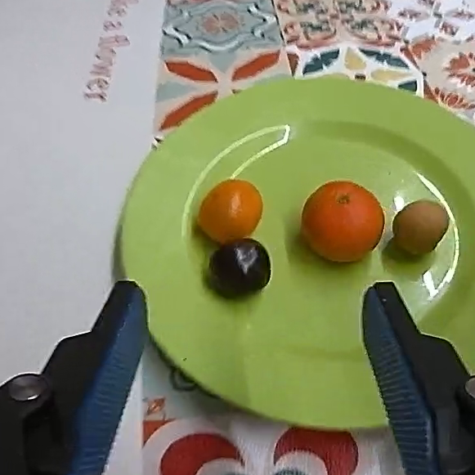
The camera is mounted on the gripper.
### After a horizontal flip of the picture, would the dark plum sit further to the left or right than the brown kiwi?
right

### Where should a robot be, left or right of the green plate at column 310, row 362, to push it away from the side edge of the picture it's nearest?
right

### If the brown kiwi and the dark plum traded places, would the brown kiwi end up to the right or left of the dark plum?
left

